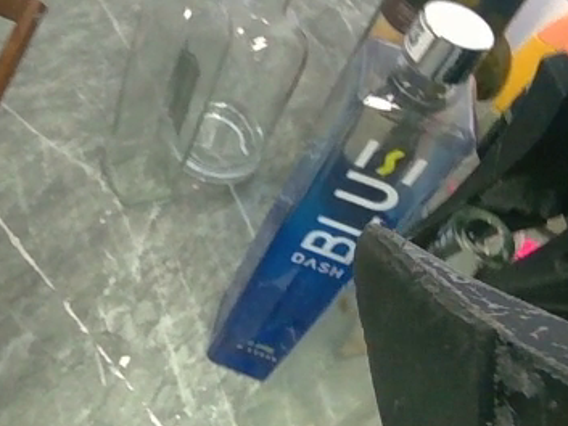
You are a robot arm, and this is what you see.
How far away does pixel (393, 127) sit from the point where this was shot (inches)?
It's about 13 in away.
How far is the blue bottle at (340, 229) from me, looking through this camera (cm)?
Looks like 39 cm.
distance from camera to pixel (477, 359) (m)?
0.10 m, roughly.
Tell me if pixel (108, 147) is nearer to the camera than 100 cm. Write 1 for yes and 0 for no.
1
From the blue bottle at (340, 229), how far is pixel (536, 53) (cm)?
Approximately 33 cm.
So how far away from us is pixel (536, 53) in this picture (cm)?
Roughly 62 cm.
